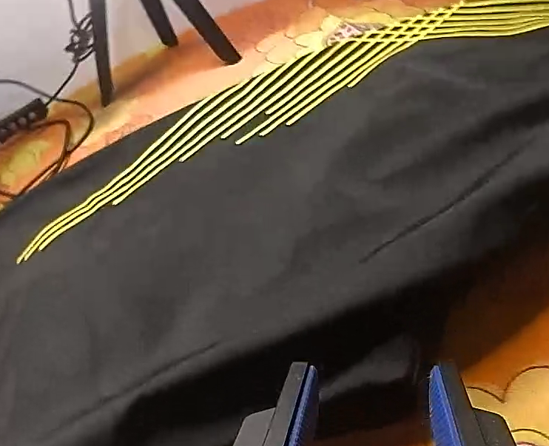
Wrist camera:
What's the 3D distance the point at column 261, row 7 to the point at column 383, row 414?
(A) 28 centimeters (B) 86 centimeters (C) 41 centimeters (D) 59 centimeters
C
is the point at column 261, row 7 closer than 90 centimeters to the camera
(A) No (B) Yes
B
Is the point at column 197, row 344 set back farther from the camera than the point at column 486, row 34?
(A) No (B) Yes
A
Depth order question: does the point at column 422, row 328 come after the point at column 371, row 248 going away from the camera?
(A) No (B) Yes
A
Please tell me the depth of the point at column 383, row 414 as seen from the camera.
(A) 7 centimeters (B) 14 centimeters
B
